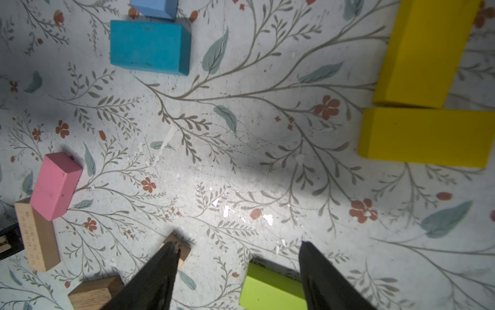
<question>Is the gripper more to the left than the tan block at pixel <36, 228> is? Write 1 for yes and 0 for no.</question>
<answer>0</answer>
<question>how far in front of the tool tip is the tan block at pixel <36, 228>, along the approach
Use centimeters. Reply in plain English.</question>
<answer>Projected onto the approach axis, the distance from the fingertips to the tan block at pixel <36, 228> comes to 6.7 centimeters.</answer>
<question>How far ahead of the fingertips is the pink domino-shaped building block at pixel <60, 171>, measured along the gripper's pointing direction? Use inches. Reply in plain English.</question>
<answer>The along-axis distance from the fingertips to the pink domino-shaped building block at pixel <60, 171> works out to 2.9 inches.</answer>
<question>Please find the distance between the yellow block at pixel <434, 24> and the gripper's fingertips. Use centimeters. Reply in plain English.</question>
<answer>Distance from the claw tips to the yellow block at pixel <434, 24> is estimated at 15.6 centimeters.</answer>
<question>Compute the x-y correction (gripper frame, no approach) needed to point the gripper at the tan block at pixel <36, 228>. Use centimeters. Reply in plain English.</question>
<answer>To line the gripper up with the tan block at pixel <36, 228> in its own frame, it should move 21.9 centimeters to the left and 6.3 centimeters down.</answer>
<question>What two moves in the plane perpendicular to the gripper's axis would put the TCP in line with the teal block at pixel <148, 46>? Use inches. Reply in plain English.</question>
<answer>Aligning the claw with the teal block at pixel <148, 46> in the tool frame takes 2.7 inches to the left and 3.8 inches up.</answer>
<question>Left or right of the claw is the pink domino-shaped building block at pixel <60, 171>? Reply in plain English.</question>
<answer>From the hand's current position, the pink domino-shaped building block at pixel <60, 171> is to the left.</answer>
